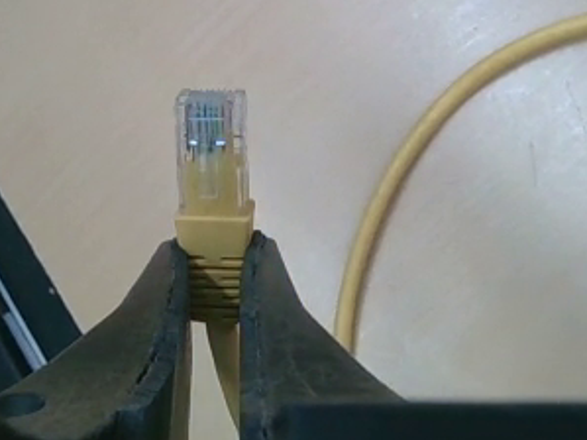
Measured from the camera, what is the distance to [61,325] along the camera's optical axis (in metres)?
0.303

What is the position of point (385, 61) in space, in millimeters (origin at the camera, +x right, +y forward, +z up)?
(31, 262, 54)

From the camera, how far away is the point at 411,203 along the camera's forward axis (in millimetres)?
255

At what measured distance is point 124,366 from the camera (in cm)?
8.7

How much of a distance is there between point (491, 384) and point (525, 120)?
0.081 m

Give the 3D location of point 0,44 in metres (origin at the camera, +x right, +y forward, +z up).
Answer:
(-0.129, 0.331, 0.077)

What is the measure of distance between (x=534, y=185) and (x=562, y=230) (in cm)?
1.6

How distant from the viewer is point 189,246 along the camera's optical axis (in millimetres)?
136

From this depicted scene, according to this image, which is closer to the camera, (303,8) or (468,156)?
(468,156)

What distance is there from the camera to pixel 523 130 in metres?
0.243

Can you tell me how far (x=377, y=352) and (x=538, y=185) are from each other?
0.073m

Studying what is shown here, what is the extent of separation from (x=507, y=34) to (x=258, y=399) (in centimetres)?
20.1

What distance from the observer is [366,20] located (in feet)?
0.874

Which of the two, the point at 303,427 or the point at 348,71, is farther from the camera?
the point at 348,71

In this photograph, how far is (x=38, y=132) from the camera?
0.317 m

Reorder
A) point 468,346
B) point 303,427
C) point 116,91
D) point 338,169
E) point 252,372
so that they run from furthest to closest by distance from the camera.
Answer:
1. point 116,91
2. point 338,169
3. point 468,346
4. point 252,372
5. point 303,427

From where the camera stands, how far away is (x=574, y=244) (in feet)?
0.772

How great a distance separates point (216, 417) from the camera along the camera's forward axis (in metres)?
0.070

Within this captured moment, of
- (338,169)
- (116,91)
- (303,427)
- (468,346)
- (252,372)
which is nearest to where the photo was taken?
(303,427)

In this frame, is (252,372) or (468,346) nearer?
(252,372)

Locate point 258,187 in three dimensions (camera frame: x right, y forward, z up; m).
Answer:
(-0.013, 0.276, 0.012)

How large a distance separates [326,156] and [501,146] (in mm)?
58
